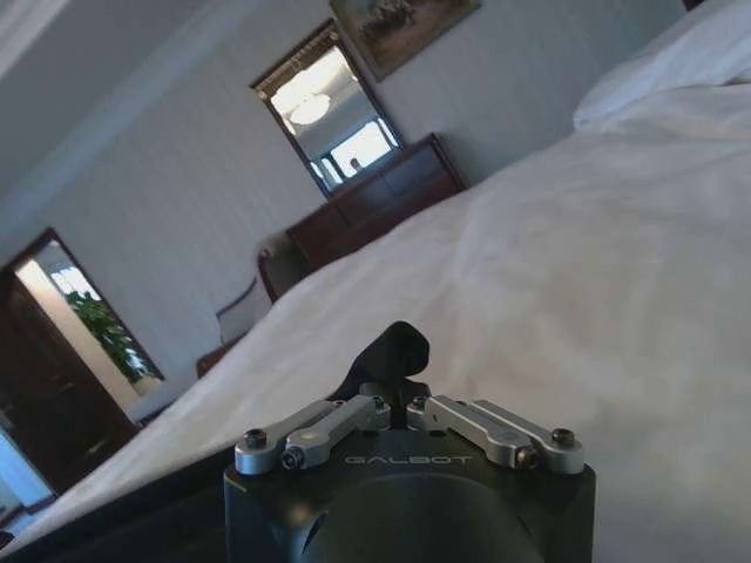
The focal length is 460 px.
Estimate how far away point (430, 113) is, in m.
3.130
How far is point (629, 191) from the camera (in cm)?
40.7
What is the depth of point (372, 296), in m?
0.656
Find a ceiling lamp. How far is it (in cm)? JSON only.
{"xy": [313, 108], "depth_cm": 326.1}
